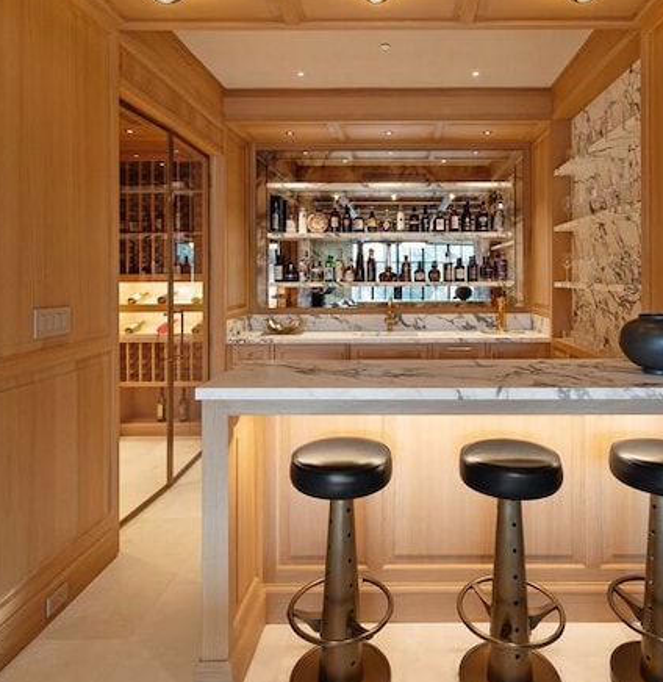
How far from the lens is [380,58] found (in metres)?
3.51

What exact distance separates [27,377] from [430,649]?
1835mm

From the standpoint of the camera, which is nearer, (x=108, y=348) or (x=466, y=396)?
(x=466, y=396)

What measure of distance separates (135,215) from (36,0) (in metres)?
1.72

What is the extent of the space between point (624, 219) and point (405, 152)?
2.29 metres

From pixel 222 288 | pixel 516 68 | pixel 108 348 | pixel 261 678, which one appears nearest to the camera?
pixel 261 678

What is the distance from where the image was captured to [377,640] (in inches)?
87.5

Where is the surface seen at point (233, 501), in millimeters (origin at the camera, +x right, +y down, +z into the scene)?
(-321, 526, 1953)

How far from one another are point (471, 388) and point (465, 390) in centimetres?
2

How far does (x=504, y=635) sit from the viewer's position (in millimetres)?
1875

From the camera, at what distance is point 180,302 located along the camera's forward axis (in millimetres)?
4129

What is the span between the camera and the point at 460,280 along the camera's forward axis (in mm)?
4885

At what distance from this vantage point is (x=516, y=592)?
1865 mm

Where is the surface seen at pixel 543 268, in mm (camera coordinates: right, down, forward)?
(1721, -596, 4352)

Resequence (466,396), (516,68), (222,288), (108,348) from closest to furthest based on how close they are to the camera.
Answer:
1. (466,396)
2. (108,348)
3. (516,68)
4. (222,288)

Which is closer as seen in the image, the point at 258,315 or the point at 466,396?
the point at 466,396

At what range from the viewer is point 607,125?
3.24 m

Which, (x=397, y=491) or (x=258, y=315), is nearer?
(x=397, y=491)

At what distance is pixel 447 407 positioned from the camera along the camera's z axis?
69.9 inches

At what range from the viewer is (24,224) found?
2.18 m

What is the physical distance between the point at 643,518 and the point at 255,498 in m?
1.54

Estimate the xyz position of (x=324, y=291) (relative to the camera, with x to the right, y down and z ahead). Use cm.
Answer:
(-5, -46, 501)

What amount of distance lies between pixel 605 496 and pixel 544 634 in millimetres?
565
